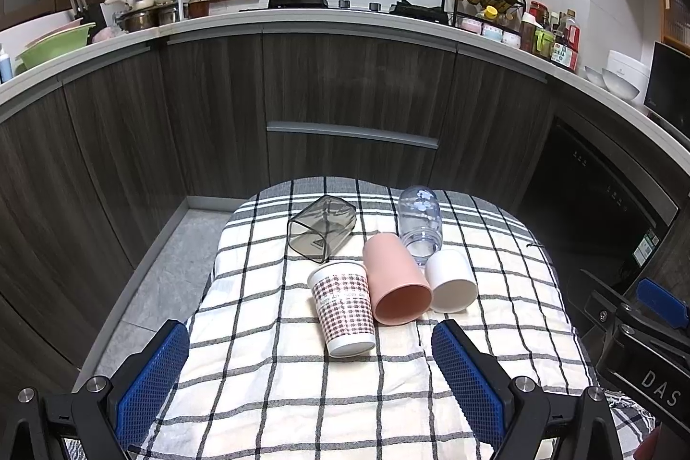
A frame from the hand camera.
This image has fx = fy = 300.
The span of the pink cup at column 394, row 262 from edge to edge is 6.5 cm.
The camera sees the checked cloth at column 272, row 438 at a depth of 24.1 cm.
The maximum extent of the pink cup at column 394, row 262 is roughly 11.7 cm.
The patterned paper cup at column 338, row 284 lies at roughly 31.2 cm from the camera.
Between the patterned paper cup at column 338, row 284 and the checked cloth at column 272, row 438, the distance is 17.7 cm.
